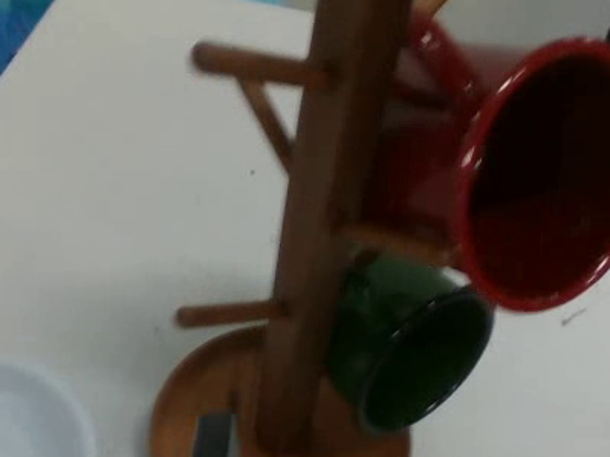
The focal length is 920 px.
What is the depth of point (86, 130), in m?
0.682
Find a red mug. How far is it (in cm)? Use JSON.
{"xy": [528, 175], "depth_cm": 39.6}
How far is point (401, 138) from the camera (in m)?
0.342
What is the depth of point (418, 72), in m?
0.329
